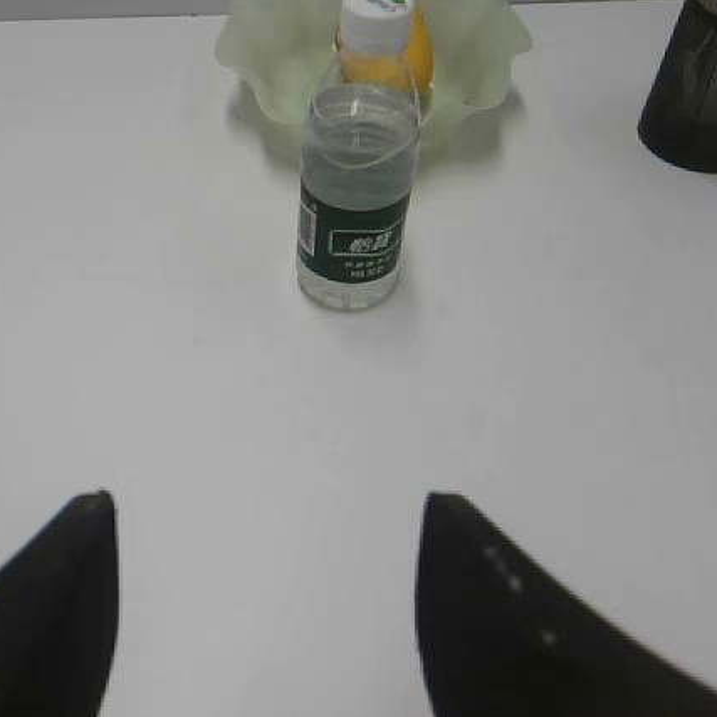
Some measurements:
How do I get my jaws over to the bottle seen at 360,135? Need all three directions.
0.049 metres to the right, 0.020 metres up, 0.295 metres forward

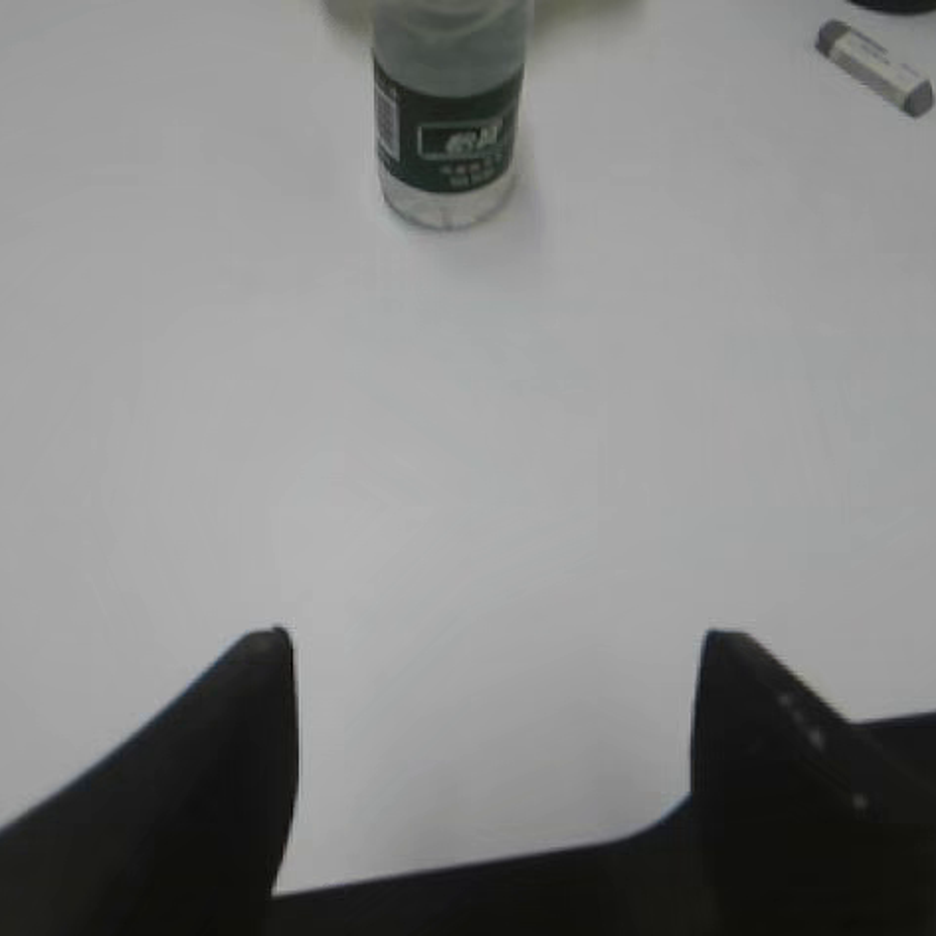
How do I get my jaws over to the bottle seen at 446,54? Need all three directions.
0.013 metres to the left, 0.076 metres up, 0.265 metres forward

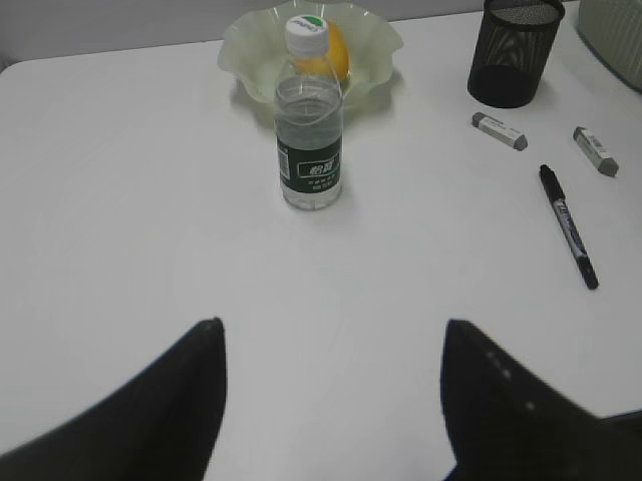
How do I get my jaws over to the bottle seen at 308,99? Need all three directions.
0.014 metres to the left, 0.025 metres up, 0.293 metres forward

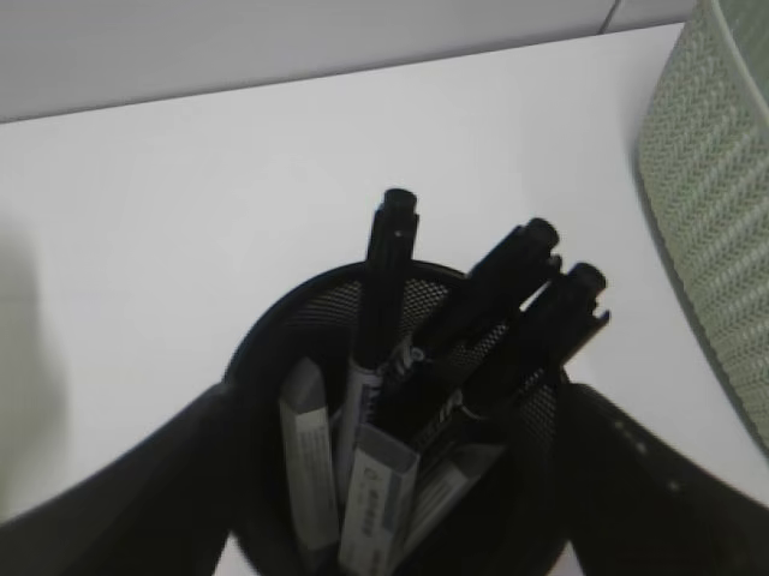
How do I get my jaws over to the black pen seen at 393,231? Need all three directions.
0.000 metres to the left, 0.034 metres up, 0.022 metres forward

